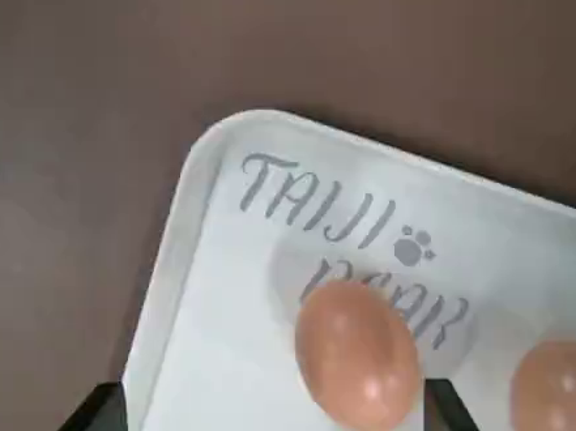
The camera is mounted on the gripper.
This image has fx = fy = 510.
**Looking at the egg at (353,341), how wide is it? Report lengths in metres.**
0.05 metres

